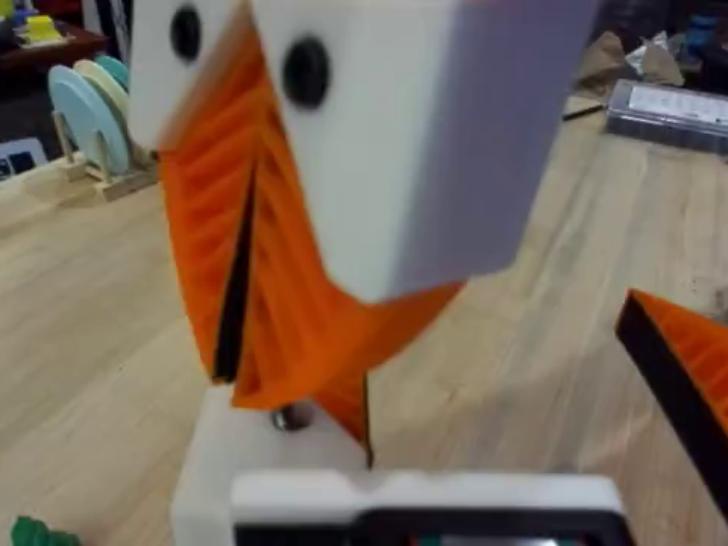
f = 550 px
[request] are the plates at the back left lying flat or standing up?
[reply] standing up
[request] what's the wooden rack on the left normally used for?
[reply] holding plates upright
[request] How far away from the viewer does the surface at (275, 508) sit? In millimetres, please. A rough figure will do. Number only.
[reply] 97
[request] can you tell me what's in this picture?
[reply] a close-up of orange ribbed gripper fingers with white mounts over a light wooden table, with some colored plates in a rack and a clear plastic case in the background.
